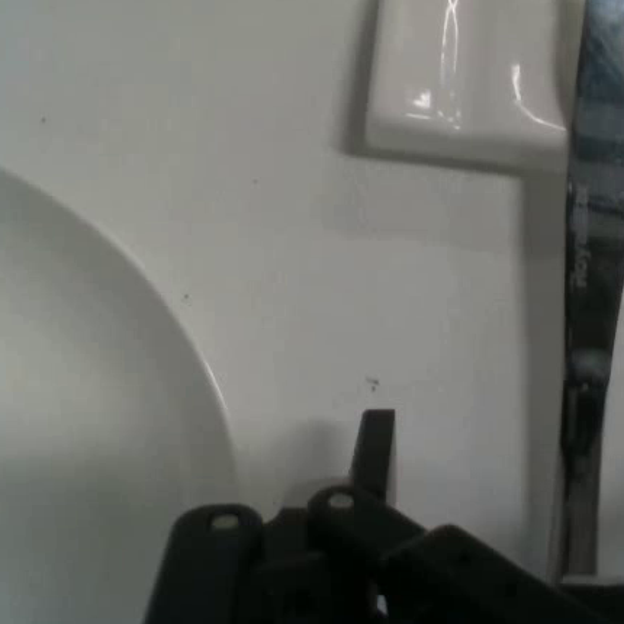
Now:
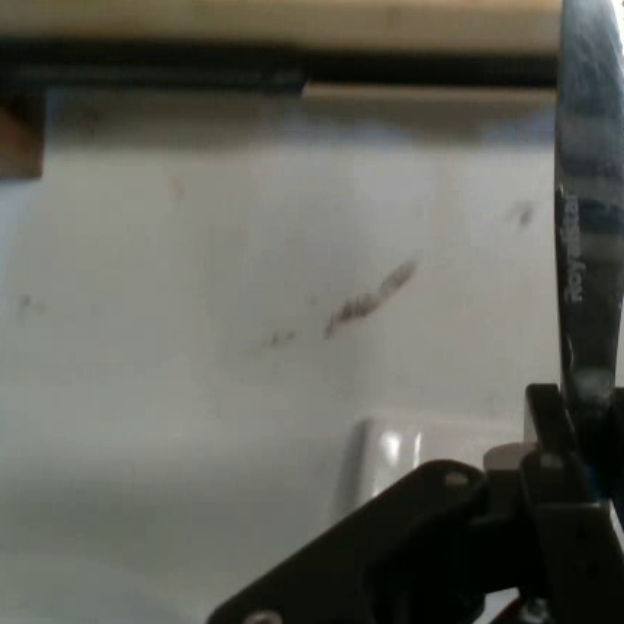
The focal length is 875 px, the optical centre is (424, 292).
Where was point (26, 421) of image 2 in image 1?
out of view
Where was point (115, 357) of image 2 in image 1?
out of view
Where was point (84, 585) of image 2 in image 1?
out of view
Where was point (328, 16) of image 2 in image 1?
out of view
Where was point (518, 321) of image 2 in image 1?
out of view
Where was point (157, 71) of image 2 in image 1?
out of view
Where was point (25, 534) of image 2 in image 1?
out of view
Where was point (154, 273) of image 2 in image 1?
out of view
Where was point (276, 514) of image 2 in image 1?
[240, 129]
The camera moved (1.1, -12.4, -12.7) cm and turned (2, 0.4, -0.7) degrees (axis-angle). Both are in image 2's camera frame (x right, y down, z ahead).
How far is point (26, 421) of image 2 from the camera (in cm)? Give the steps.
Same point in image 1: out of view, so can't triangulate
Estimated depth ≈ 34.7 cm
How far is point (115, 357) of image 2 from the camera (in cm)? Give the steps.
Same point in image 1: out of view, so can't triangulate
Estimated depth ≈ 35.2 cm
